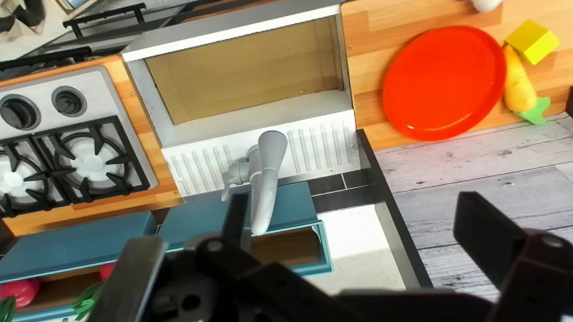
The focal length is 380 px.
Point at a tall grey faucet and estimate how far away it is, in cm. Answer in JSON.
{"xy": [268, 177], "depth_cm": 59.6}
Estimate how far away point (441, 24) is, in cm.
54.3
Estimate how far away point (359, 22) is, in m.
0.538
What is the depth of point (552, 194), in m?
0.559
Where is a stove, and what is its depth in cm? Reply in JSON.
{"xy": [91, 88], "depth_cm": 61.4}
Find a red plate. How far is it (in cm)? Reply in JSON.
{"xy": [446, 83], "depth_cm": 58.9}
